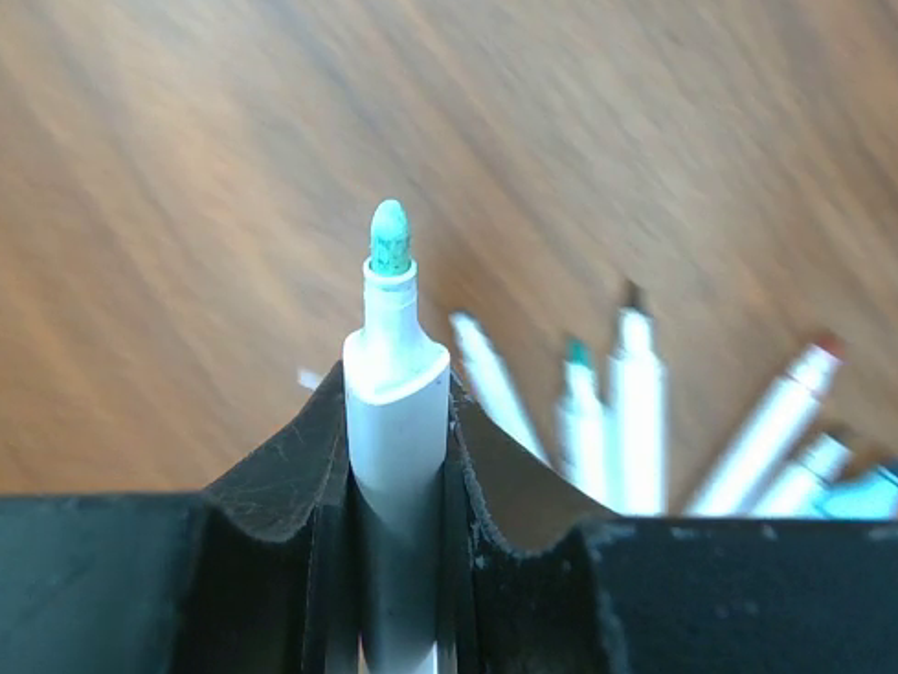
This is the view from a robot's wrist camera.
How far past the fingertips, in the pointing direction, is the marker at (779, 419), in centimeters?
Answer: 1.5 centimeters
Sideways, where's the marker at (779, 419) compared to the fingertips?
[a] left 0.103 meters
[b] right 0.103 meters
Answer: [b] right 0.103 meters
